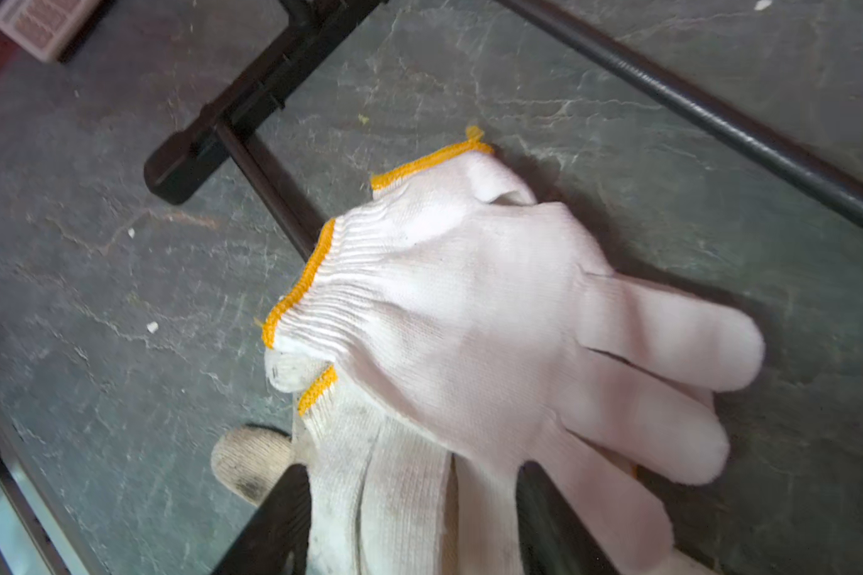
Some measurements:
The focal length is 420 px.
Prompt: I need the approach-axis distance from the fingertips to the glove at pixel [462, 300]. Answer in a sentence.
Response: Only counting the approach direction, the glove at pixel [462, 300] is forward of the fingertip plane by 8.6 centimeters.

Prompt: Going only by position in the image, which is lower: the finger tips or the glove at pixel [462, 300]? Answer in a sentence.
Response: The finger tips are lower in the image.

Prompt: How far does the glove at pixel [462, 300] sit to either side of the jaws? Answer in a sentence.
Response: The horizontal offset in the image from the tool tip to the glove at pixel [462, 300] is 2.0 centimeters right.

